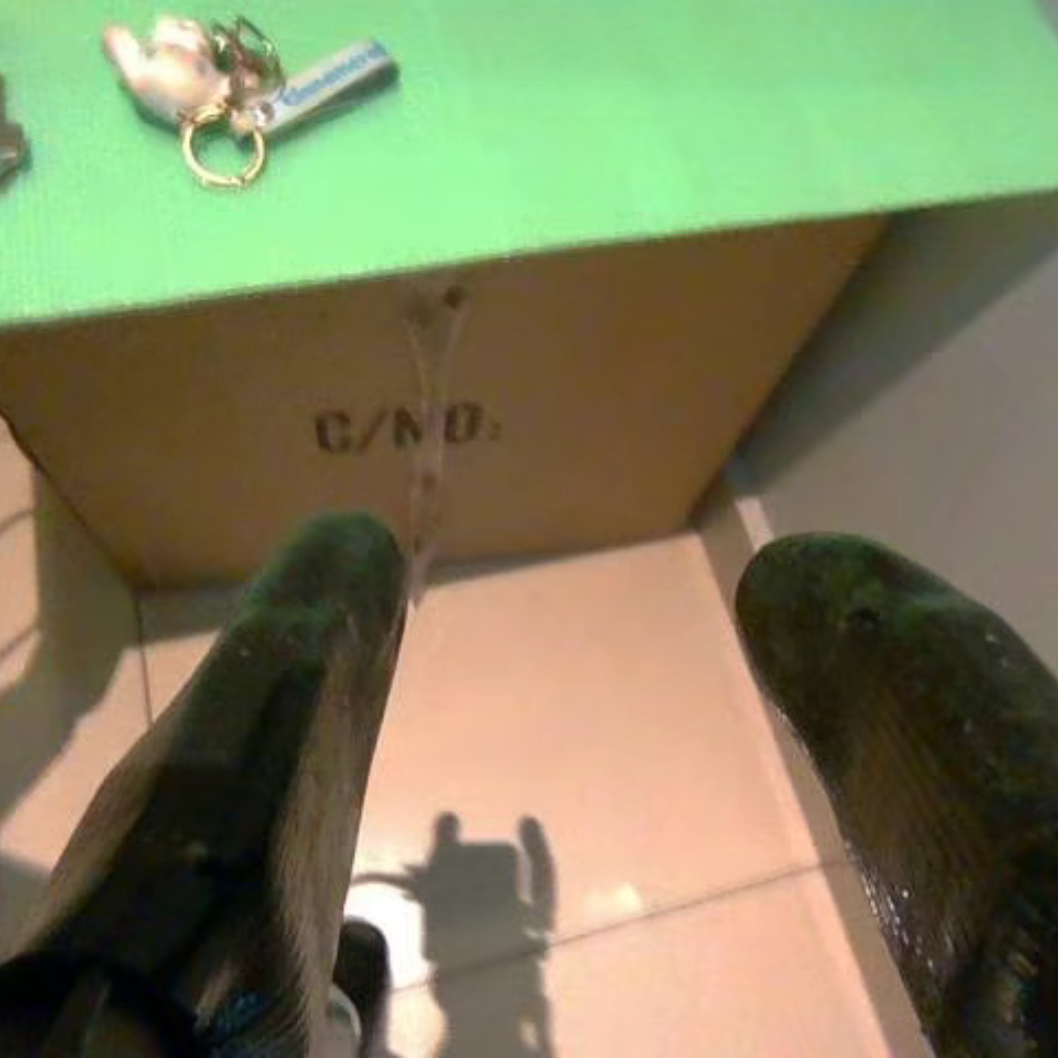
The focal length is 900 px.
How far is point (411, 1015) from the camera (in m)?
0.64
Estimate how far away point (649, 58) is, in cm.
35.1
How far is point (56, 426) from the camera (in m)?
0.48
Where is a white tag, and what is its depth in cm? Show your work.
Position in the image: (360, 67)
Endpoints: (235, 131), (389, 55)
Apparent size = √((389 - 235)² + (131 - 55)²) = 172 px
Real size ≈ 6.4 cm
Distance = focal length · real size / apparent size = 900 · 6.4 / 172 = 33.5 cm
